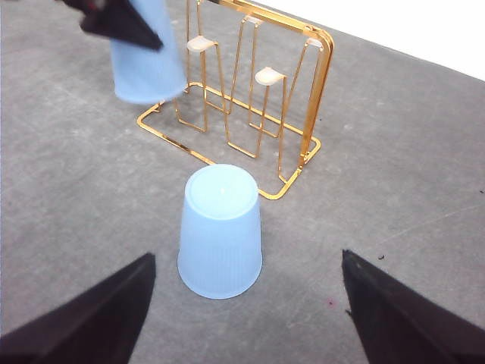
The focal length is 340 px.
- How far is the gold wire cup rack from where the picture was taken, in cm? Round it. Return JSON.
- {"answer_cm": 52}
